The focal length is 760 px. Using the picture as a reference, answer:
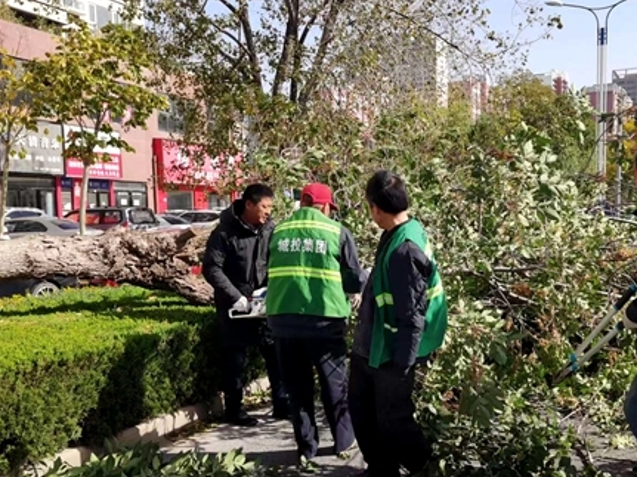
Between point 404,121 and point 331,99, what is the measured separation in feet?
11.9

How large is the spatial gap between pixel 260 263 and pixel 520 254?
1.94 m

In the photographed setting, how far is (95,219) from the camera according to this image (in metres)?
24.7

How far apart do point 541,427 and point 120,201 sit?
110ft

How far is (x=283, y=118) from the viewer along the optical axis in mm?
9948

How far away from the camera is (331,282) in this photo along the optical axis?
458cm

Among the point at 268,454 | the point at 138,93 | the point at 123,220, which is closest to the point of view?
the point at 268,454

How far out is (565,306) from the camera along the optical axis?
191 inches

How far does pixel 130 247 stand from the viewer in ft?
22.9

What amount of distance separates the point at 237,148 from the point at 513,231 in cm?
658

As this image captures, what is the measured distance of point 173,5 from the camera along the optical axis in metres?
11.0

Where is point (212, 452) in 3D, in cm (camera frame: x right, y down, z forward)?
(-69, 139, 488)

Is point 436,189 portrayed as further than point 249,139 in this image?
No

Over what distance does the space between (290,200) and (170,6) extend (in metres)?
5.66

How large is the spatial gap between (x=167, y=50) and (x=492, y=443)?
28.8 ft

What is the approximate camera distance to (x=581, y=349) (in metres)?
4.26

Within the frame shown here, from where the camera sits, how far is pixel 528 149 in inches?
203

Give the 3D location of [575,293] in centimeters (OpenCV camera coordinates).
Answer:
(169, 36, 485)

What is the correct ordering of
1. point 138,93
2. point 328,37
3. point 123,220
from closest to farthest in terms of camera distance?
point 328,37, point 138,93, point 123,220

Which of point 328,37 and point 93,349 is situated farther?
point 328,37

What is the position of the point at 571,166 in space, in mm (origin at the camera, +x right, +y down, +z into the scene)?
(2515, -722, 7418)

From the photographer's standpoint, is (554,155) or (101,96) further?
(101,96)

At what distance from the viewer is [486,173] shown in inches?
209
